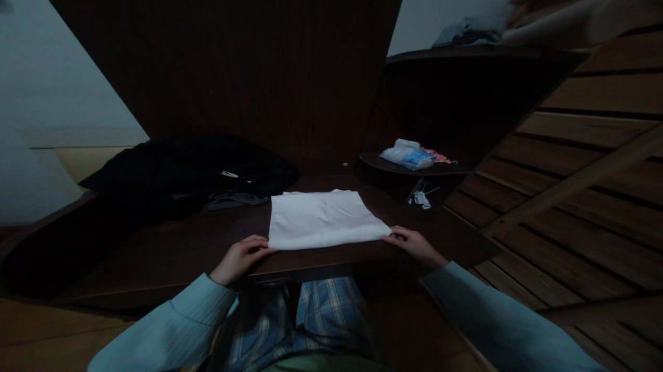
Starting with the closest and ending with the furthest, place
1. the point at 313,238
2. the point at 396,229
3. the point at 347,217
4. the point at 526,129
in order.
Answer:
the point at 313,238 < the point at 396,229 < the point at 347,217 < the point at 526,129

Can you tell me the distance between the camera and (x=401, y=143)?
1.895 feet

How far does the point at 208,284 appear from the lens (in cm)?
22.8

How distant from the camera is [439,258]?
31.2cm

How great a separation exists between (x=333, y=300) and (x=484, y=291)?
31.3 centimetres

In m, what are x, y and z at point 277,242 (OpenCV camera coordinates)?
(-0.109, 0.149, 0.316)

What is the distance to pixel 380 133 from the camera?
0.62 meters

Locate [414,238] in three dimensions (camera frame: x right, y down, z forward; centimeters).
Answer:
(16.9, 14.3, 35.1)

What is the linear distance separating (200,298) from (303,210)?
279 millimetres

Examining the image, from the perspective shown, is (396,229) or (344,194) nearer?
(396,229)

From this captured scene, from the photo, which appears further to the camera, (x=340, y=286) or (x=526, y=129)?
(x=526, y=129)

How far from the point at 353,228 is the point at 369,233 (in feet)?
0.12

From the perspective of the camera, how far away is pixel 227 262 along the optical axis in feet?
0.86

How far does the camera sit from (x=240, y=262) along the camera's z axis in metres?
0.27

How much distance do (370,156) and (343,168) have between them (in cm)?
12.9

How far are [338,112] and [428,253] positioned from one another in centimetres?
57.1

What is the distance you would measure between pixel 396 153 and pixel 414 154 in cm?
5.8

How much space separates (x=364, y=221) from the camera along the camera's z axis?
1.272ft

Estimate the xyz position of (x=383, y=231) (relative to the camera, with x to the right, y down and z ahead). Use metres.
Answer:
(0.112, 0.131, 0.367)

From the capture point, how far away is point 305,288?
0.47 m

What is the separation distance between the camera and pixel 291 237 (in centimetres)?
32.5

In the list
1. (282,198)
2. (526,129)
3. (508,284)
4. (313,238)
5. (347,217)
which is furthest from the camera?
(508,284)
